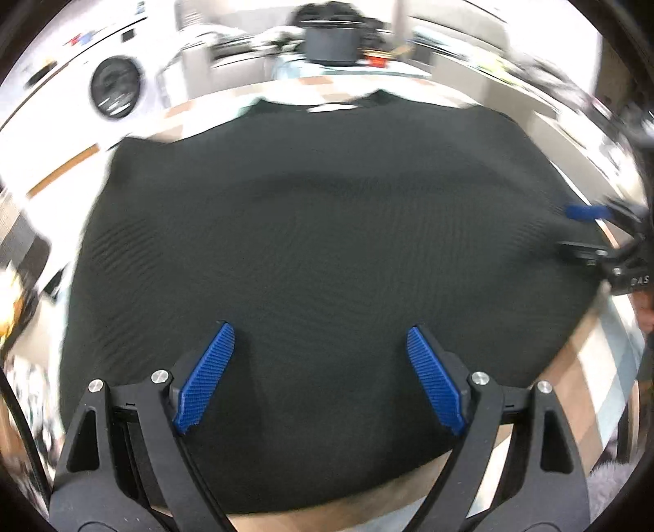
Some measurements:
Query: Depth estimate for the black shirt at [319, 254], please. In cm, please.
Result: The black shirt at [319, 254] sits about 15.2 cm away.
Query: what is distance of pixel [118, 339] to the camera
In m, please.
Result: About 0.110 m.
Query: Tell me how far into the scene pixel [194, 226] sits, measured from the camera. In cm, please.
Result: Roughly 16.9 cm.
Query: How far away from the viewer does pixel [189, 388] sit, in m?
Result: About 0.067 m from the camera.
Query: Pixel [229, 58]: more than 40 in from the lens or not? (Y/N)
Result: Y
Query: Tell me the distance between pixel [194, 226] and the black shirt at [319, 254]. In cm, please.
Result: That's roughly 9.6 cm.
